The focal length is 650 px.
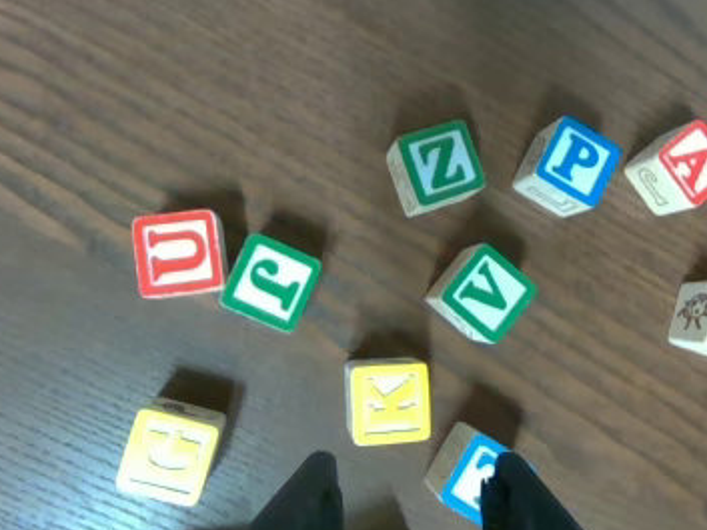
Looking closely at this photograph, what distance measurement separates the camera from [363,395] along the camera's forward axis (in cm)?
25.1

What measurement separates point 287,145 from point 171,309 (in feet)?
0.279

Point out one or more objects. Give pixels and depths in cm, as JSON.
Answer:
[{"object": "loose cubes", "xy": [443, 171], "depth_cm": 26.0}]

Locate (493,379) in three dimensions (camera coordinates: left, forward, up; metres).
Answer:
(-0.063, 0.287, -0.051)

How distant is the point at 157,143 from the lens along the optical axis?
0.280 m

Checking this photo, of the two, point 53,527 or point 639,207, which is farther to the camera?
point 639,207

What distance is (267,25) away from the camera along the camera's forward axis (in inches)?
11.34

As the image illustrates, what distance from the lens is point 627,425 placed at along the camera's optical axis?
11.48 inches

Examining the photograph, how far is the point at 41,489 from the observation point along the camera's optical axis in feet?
0.879

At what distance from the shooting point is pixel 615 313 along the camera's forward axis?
0.294m

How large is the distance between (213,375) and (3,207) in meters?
0.108

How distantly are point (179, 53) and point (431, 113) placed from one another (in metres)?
0.112

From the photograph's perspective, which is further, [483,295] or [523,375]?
[523,375]

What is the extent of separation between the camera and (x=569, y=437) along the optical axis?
0.947ft

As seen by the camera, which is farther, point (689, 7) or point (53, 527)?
point (689, 7)

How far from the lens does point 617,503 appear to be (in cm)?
28.9

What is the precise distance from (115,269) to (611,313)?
21.9 centimetres

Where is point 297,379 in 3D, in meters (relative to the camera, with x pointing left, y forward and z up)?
(0.023, 0.279, -0.048)
